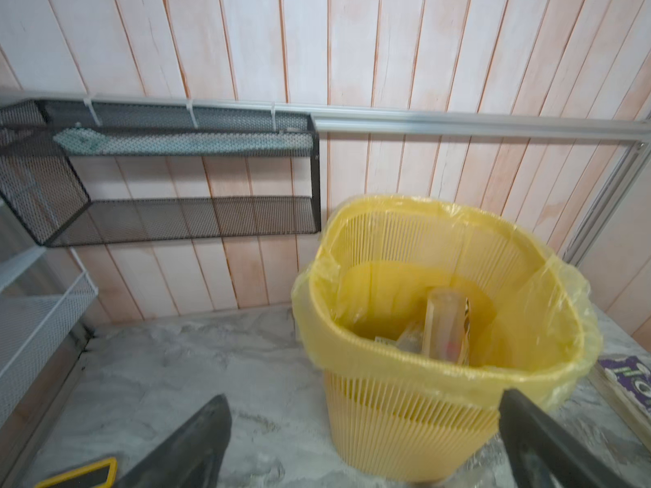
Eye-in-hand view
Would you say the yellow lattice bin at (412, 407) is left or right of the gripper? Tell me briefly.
Easy: right.
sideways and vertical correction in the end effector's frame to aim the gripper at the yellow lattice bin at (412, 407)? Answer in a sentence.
Move the gripper 0.044 m to the right and 0.137 m down.
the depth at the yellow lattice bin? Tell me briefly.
Roughly 0.243 m.
